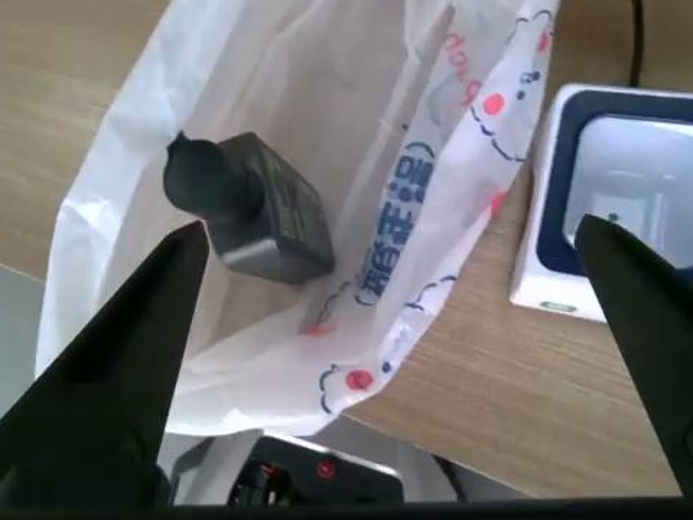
Input: Tell me how far into the scene the spot at (335,68) sits, measured from the camera. Give it in inches.
Output: 13.3
Input: Looking at this photo, what's the depth of the spot at (121,267) (inches)?
Output: 8.7
Input: how far away is the spot at (191,25) from the camera in this shot
Give it in inches.
Output: 8.3
Input: What distance separates the spot at (690,129) from the camera (inches)?
Output: 8.9
Input: Distance between the spot at (397,428) and the spot at (121,267) please
Give it in inches.
Output: 7.3
Input: Say the depth of the spot at (493,314). Give it in inches.
Output: 11.5
Input: the depth at the spot at (280,78) (inches)?
Output: 13.1
Input: Give me the range from the camera to the spot at (397,428). Give it in inches.
Output: 11.6
